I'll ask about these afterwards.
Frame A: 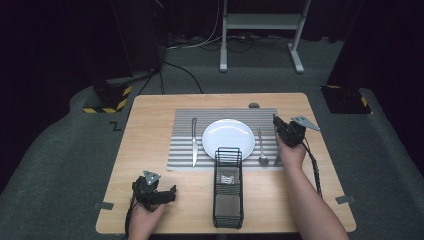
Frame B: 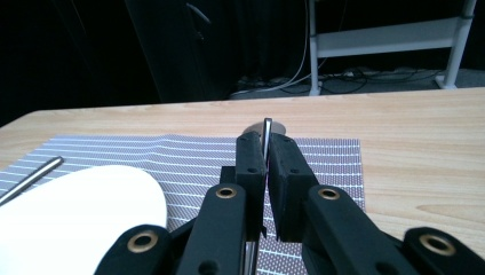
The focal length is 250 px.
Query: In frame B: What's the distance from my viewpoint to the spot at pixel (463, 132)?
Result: 21.4 centimetres.
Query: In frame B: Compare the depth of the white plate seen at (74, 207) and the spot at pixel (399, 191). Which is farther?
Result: The white plate seen at (74, 207).
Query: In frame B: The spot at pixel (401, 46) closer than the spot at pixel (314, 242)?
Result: No.
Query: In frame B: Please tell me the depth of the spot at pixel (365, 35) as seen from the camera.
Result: 139.9 centimetres.
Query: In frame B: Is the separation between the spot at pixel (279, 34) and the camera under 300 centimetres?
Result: Yes.
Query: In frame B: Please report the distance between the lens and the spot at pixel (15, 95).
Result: 106.7 centimetres.
